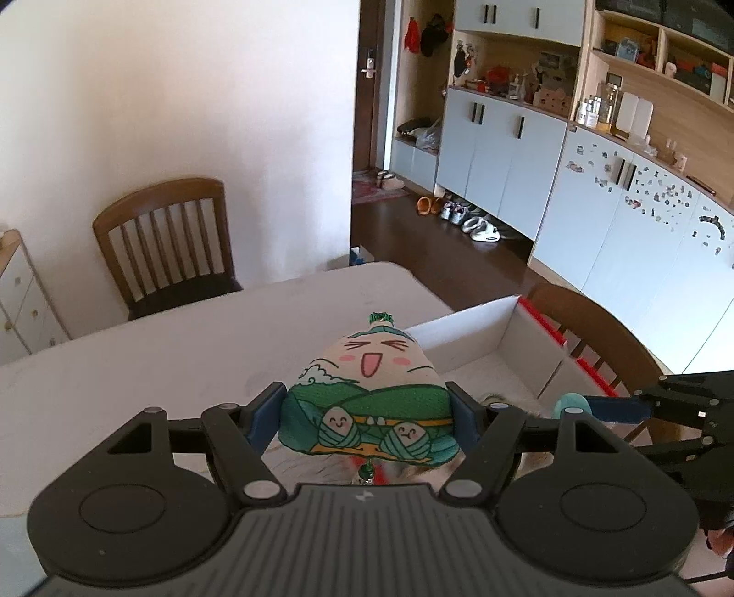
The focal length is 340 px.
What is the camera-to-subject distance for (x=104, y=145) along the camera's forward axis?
75.7 centimetres

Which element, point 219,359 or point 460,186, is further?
point 460,186

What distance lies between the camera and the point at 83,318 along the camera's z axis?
40.02 inches

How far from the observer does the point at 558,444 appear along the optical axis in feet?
0.235

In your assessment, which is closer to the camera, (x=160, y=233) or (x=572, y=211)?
(x=160, y=233)

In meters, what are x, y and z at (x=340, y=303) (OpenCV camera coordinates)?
(-0.038, -0.005, 0.567)

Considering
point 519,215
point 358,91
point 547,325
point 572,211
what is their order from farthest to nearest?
point 358,91, point 519,215, point 572,211, point 547,325

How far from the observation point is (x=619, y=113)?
52.52 inches

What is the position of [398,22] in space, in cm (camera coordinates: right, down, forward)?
(29.3, -237.3, 214.1)

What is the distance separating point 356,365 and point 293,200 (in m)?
1.237

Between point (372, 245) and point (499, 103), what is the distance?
1.279 metres

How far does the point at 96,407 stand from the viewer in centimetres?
37.0

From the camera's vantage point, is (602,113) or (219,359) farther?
(602,113)

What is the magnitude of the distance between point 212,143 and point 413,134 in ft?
7.057

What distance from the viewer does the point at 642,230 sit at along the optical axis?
1306 mm

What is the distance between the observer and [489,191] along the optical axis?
2172mm

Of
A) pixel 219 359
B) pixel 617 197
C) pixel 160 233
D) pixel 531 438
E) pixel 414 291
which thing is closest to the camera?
pixel 531 438

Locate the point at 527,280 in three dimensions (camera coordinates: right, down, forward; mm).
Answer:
(1034, -163, 2000)

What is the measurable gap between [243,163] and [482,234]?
1712 mm

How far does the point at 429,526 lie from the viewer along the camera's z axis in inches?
1.92

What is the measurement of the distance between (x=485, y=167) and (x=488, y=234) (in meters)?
0.470

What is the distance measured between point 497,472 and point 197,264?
123.2 centimetres

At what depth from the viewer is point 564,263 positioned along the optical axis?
1.835 m
